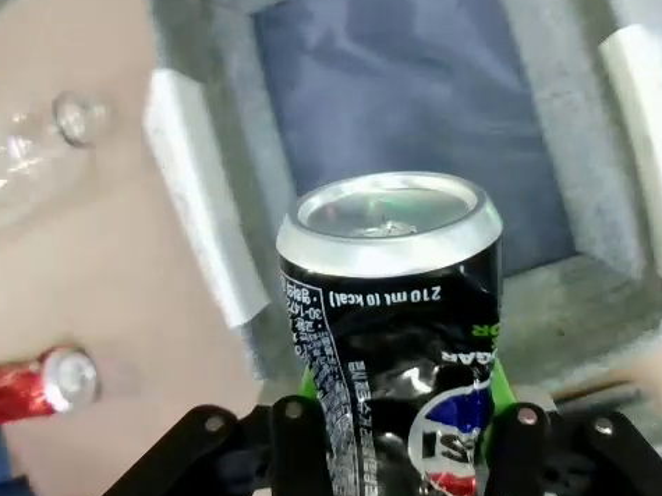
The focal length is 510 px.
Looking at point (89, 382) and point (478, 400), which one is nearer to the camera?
point (478, 400)

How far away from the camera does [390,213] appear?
118 millimetres

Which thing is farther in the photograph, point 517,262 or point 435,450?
point 517,262

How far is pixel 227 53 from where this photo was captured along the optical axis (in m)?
0.30

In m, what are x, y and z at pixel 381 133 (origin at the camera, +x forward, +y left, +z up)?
(0.319, -0.032, 0.074)

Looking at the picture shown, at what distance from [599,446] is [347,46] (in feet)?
0.94

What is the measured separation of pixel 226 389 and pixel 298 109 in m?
0.19

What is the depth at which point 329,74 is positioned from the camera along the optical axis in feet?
1.04

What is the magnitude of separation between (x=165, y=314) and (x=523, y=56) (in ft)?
0.98

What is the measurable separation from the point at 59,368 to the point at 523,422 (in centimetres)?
33.4

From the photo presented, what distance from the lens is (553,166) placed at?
317mm

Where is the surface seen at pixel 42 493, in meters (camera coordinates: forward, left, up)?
(0.334, 0.238, -0.202)

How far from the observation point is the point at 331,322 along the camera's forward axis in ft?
0.34

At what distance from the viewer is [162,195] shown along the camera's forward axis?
32.5 centimetres

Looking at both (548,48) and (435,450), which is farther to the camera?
(548,48)

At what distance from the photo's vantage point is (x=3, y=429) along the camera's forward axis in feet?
1.09

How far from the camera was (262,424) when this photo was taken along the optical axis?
110 mm
